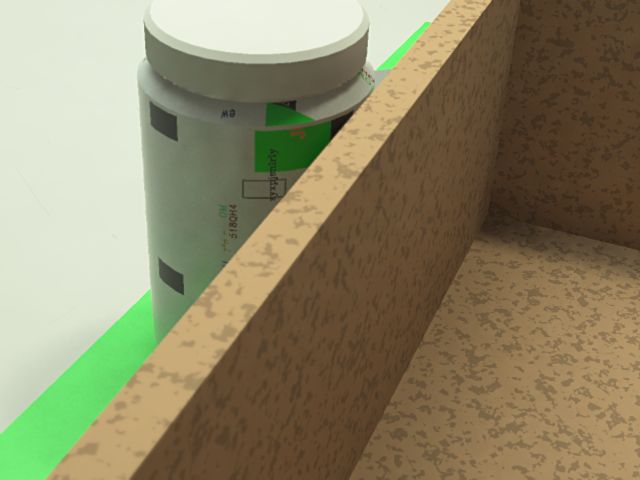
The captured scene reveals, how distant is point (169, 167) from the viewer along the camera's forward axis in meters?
0.32

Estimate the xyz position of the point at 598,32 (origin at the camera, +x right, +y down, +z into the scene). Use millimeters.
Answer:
(106, -79, 407)

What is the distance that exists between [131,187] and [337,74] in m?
0.20

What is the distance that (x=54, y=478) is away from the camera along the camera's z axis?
176 mm

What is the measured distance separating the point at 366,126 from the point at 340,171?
25mm

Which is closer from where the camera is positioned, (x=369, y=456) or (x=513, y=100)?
(x=369, y=456)

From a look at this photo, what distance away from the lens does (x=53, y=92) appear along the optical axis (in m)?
0.56

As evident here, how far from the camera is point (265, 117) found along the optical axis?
11.91 inches

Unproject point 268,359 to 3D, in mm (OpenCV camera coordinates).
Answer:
(-11, 26, 230)

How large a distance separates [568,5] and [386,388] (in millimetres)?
164

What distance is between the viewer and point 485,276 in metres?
0.43

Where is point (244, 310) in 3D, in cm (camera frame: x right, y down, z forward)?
(-1.5, 1.4, 21.5)

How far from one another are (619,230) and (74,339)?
226 millimetres

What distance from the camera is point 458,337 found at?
0.40 m

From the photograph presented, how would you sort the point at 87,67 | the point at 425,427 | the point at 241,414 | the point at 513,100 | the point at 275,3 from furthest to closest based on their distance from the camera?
the point at 87,67 → the point at 513,100 → the point at 425,427 → the point at 275,3 → the point at 241,414

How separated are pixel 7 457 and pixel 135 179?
0.18 meters

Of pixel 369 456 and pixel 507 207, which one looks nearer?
pixel 369 456

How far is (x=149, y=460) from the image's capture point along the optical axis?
18.3cm

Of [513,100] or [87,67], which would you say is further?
[87,67]

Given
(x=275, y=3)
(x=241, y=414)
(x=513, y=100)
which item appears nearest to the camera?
(x=241, y=414)

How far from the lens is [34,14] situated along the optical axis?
642mm

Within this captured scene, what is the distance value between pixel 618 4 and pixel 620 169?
0.07 meters

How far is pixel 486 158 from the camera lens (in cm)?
42.8
